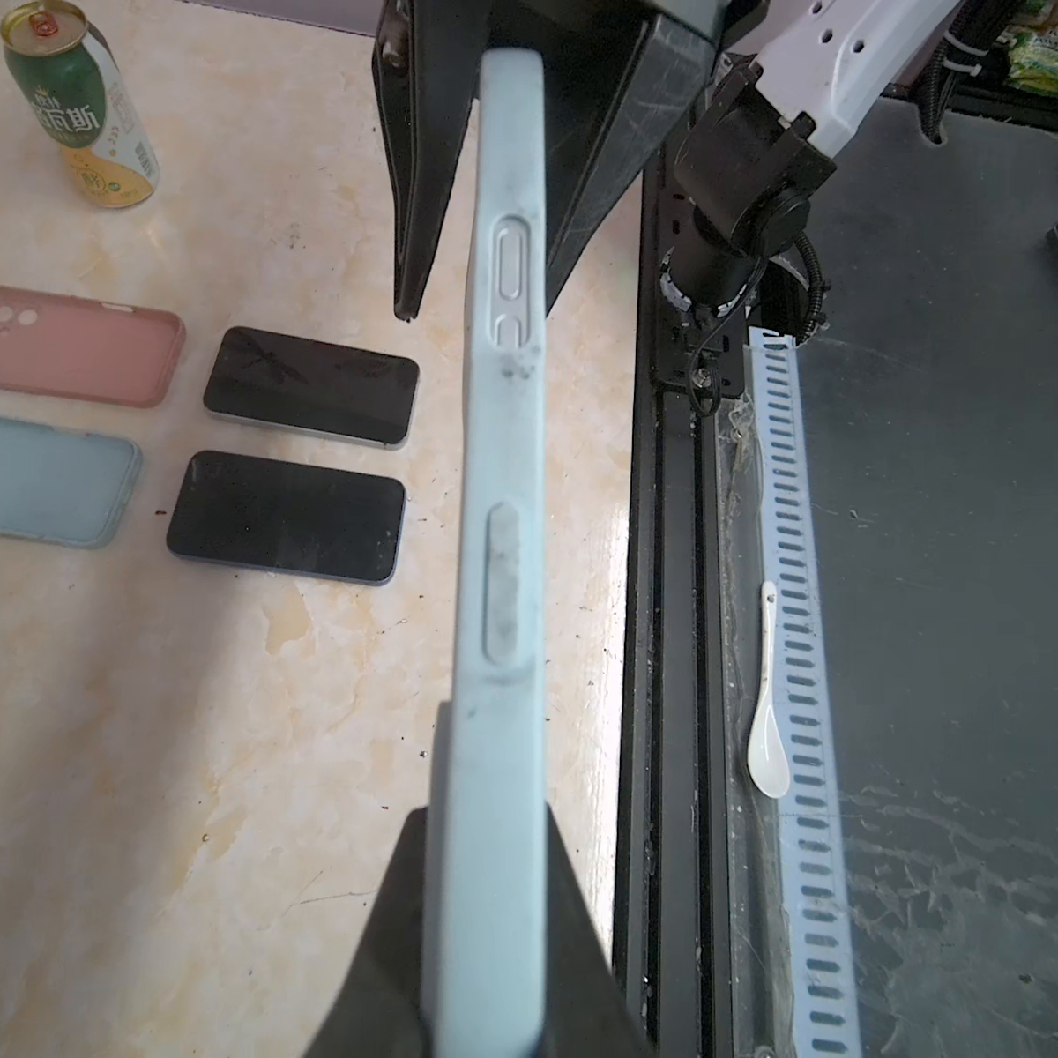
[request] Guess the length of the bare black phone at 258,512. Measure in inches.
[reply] Roughly 5.8 in at its longest.
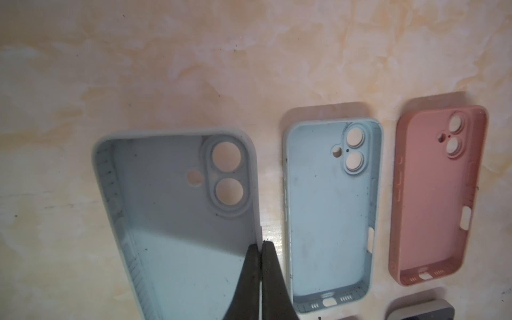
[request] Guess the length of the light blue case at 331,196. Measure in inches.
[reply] Roughly 6.4 in at its longest.
